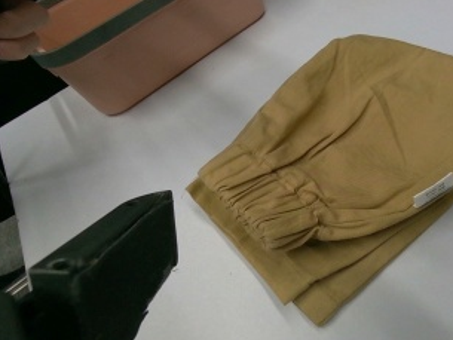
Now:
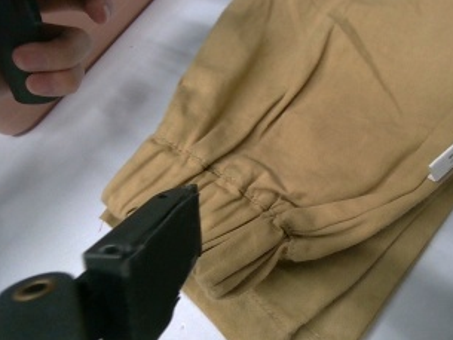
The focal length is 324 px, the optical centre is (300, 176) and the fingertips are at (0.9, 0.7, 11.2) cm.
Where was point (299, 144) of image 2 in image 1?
[335, 169]
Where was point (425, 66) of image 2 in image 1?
[426, 137]
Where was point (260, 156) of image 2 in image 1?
[309, 171]
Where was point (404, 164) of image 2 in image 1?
[400, 195]
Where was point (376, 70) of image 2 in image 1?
[395, 132]
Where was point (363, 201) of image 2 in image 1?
[370, 212]
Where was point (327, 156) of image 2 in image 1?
[353, 180]
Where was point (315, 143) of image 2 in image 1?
[346, 170]
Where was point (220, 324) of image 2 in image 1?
[262, 272]
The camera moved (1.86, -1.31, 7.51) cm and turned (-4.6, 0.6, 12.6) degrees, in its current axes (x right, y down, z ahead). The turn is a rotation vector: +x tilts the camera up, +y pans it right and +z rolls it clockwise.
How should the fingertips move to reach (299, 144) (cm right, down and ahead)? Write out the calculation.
Match in image 1: (335, 169)
Lens distortion: small
With the camera's turn undone = (335, 169) rotated by (4.6, -0.6, -12.6) degrees = (327, 136)
Shift in x = 327 − 299 = 28 px
Pixels from centre = 327 − 300 = 27 px
Depth = (focal length × move right − pixels from centre × move ahead) ÷ shift = (324 × 1.86 − 27 × 7.51) ÷ 28 = (602.64 − 202.77) ÷ 28 = 399.87 ÷ 28 = 14.3 cm
Right of the camera = (x − centre x) × depth ÷ focal length = (299 − 300) × 14.3 ÷ 324 = 0.0 cm
Down from the camera = (y − centre y) × depth ÷ focal length = (144 − 176) × 14.3 ÷ 324 = -1.4 cm
Offset = (right, down, depth) − fingertips = (0.0, -1.4, 14.3) − (0.9, 0.7, 11.2) = (-0.9, -2.1, 3.1) cm
Between the fingers? no
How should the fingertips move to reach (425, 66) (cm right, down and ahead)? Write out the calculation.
Match in image 1: (426, 137)
Lens distortion: small
With the camera's turn undone = (426, 137) rotated by (4.6, -0.6, -12.6) degrees = (410, 84)
Shift in y = 84 − 66 = 18 px
Pixels from centre = 84 − 176 = -92 px
Depth = (focal length × move down − pixels from centre × move ahead) ÷ shift = (324 × (-1.31) − (-92) × 7.51) ÷ 18 = (-424.44 − (-690.92)) ÷ 18 = 266.48 ÷ 18 = 14.8 cm
Right of the camera = (x − centre x) × depth ÷ focal length = (425 − 300) × 14.8 ÷ 324 = 5.7 cm
Down from the camera = (y − centre y) × depth ÷ focal length = (66 − 176) × 14.8 ÷ 324 = -5.0 cm
Offset = (right, down, depth) − fingertips = (5.7, -5.0, 14.8) − (0.9, 0.7, 11.2) = (4.8, -5.7, 3.6) cm
Between the fingers? no
